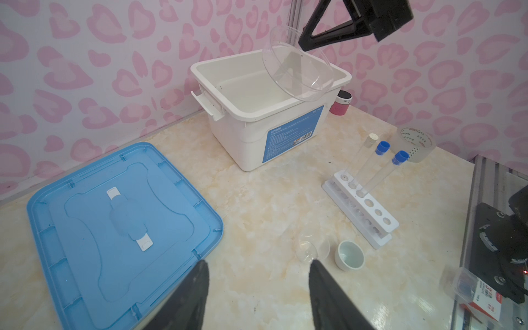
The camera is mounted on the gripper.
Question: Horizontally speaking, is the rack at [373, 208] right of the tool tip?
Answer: Yes.

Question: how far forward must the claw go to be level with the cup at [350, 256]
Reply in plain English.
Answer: 162 mm ahead.

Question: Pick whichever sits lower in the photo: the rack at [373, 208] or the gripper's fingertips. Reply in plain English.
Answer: In the photo, the gripper's fingertips appear lower than the rack at [373, 208].

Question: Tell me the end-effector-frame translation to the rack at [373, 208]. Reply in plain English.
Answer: The gripper should go 230 mm right, 143 mm down and 220 mm forward.

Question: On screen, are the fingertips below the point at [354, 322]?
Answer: No.

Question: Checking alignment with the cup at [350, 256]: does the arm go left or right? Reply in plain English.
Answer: Right, I think.

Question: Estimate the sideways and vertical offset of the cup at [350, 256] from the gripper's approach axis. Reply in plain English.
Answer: The alignment correction needed for the cup at [350, 256] in gripper coordinates is 169 mm right and 196 mm down.

